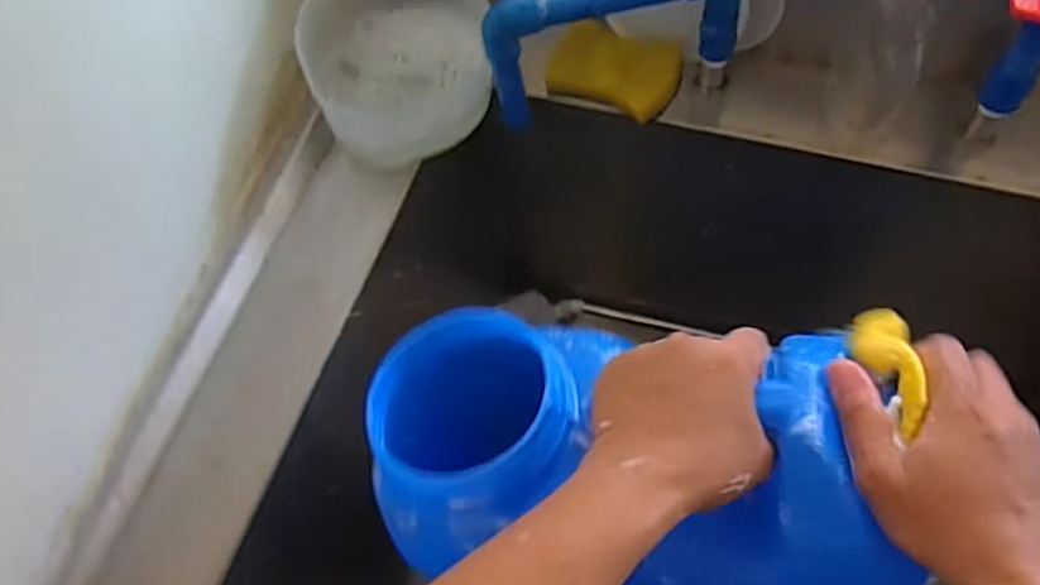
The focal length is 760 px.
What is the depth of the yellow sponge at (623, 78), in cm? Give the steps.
Edges: (553, 50), (678, 89)
True size: about 10.3 cm
Size in the image = sqrt((678 - 553)^2 + (89 - 50)^2) = 131 px
Distance = focal length * true size / size in the image = 760 * 10.3 / 131 = 59.8 cm
